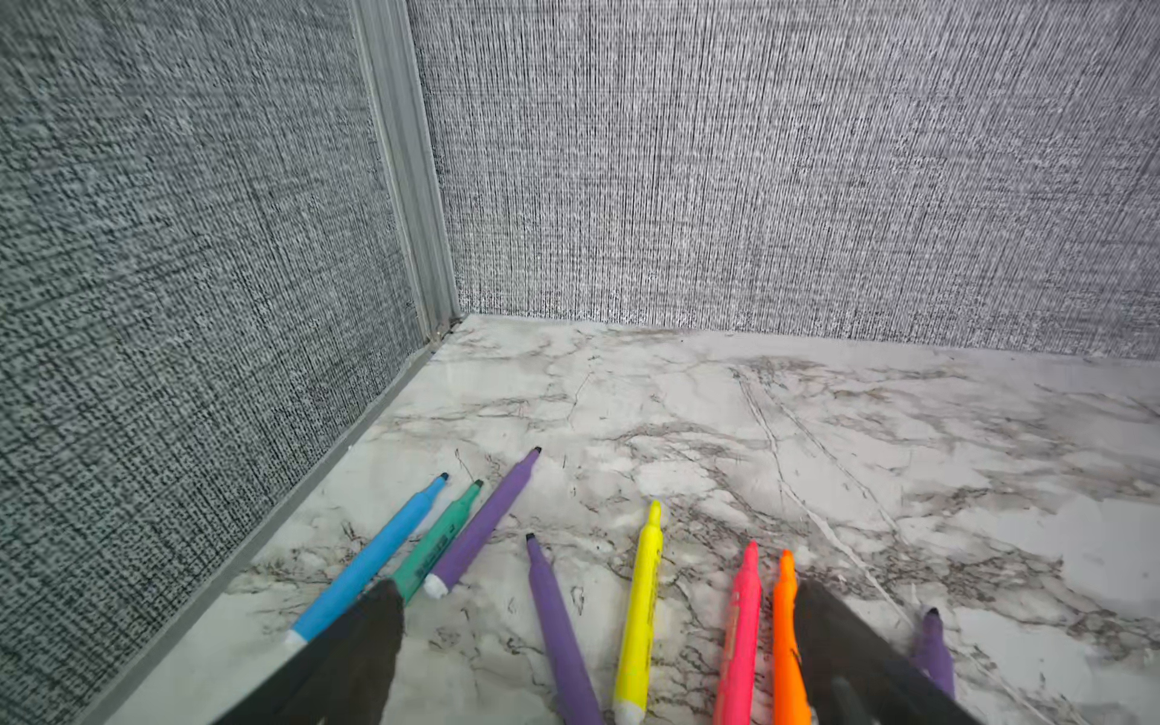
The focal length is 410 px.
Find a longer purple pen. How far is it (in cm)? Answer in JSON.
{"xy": [461, 554], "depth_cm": 24.2}
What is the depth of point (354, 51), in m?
0.416
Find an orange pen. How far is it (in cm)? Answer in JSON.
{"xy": [787, 678], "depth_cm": 19.4}
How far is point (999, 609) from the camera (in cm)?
23.3
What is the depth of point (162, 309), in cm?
27.0
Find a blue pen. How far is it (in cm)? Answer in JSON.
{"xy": [388, 545], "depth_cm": 24.8}
